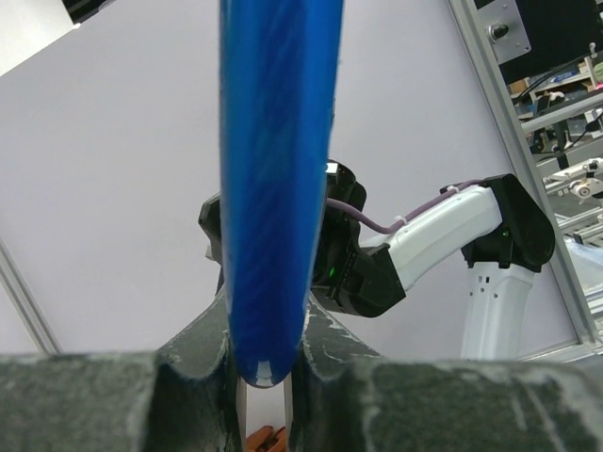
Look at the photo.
the spot at pixel x=422, y=236 depth (from camera)	44 cm.
more distant of the spot at pixel x=301, y=283 / the spot at pixel x=135, y=85	The spot at pixel x=135, y=85.
distance the spot at pixel x=550, y=160 to the spot at pixel x=135, y=85	82 cm.
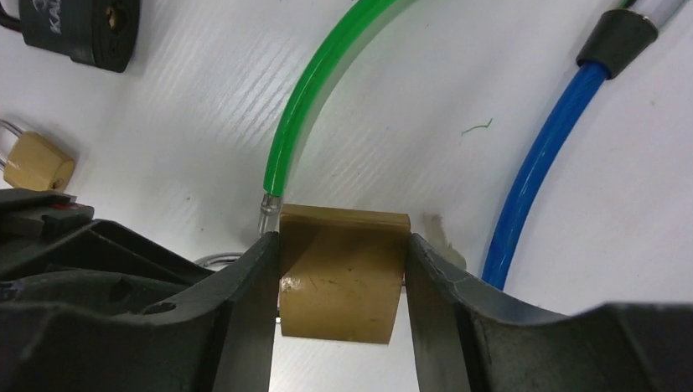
the spot at pixel x=239, y=25 depth (from camera)	20 cm.
more distant of the spot at pixel x=210, y=281 / the spot at pixel x=530, y=213	The spot at pixel x=530, y=213.
distance the spot at pixel x=239, y=25 to the spot at pixel x=224, y=131	6 cm.
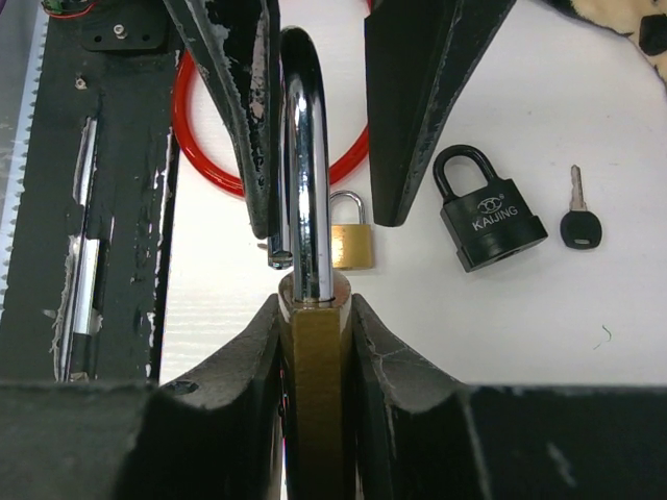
the spot at pixel x=113, y=96 depth (from camera)	36 cm.
distance the spot at pixel x=373, y=283 to the spot at pixel x=403, y=181	21 cm.
